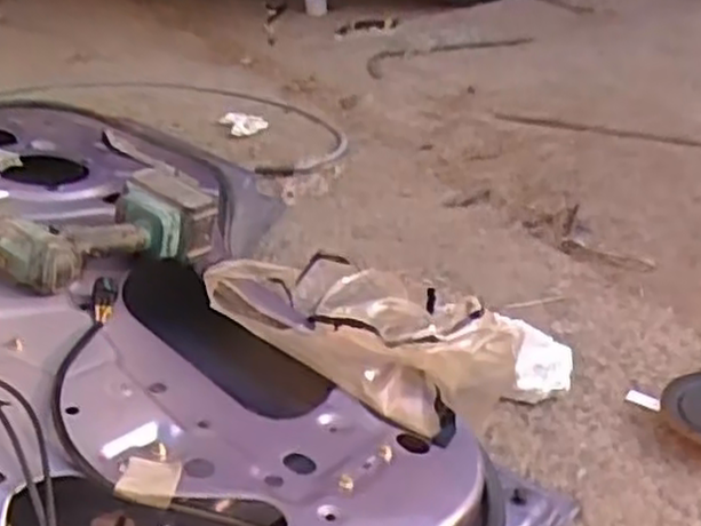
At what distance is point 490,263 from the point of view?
1312 mm

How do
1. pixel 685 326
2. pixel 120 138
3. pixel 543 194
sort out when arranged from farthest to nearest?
pixel 543 194 > pixel 120 138 > pixel 685 326

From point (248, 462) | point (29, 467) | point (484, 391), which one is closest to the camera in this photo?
point (29, 467)

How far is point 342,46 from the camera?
7.723 feet

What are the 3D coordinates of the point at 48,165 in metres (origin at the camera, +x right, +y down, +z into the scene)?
(-0.423, -0.137, 1.204)

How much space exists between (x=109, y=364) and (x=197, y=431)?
0.116 metres

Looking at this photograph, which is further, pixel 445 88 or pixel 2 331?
pixel 445 88

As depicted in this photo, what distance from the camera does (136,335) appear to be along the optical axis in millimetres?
846

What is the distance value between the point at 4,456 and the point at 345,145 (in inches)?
45.77

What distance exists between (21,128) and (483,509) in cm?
96.7

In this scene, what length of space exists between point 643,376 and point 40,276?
70.8cm

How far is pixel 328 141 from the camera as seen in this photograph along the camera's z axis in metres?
1.827

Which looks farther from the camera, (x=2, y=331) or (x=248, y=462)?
(x=2, y=331)

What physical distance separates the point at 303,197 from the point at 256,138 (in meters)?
0.343

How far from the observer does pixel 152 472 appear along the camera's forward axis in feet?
2.174

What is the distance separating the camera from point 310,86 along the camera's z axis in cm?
208.1

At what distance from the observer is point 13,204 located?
104.0 cm

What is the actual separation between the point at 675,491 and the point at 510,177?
82.1 centimetres

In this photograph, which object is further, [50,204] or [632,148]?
[632,148]

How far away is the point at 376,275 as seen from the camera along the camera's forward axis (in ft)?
3.350

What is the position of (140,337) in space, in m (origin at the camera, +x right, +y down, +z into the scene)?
(-0.205, 0.073, 0.842)

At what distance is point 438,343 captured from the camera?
83.0 cm

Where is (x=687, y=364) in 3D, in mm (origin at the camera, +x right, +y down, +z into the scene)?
(411, 123, 1085)
